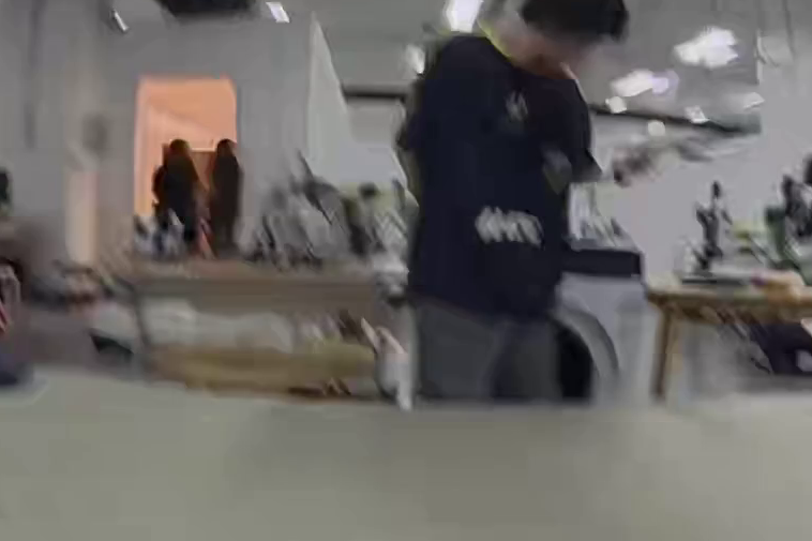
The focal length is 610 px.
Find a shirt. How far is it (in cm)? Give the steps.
Pixel: (497, 133)
Edge pixels: (403, 150), (566, 206)
Apparent size = √((566 - 403)² + (206 - 150)²) = 172 px
Physical size ≈ 40.3 cm
Depth = focal length × physical size / apparent size = 610 × 40.3 / 172 = 142.9 cm
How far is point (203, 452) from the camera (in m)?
0.867
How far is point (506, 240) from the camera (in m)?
1.310
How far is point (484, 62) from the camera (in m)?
1.318
